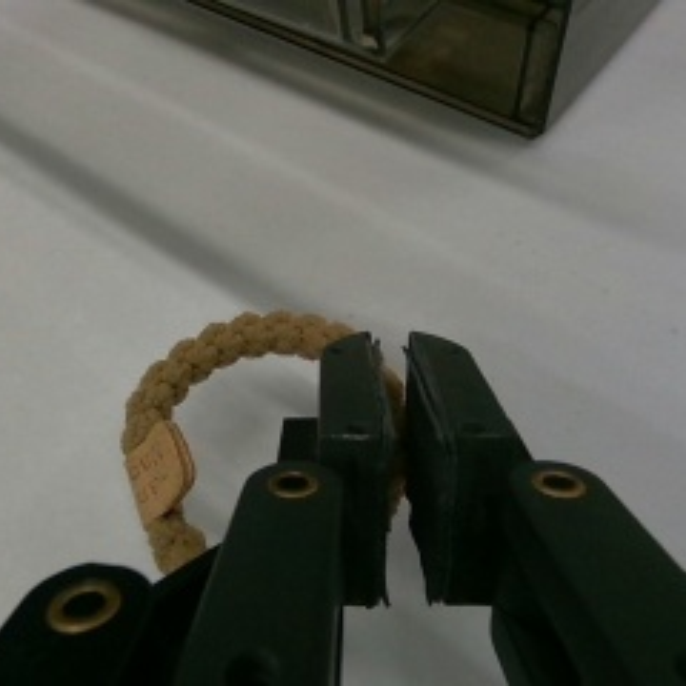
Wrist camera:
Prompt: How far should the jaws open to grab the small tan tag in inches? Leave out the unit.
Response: 0.4

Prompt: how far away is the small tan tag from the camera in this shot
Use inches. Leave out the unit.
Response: 3.8

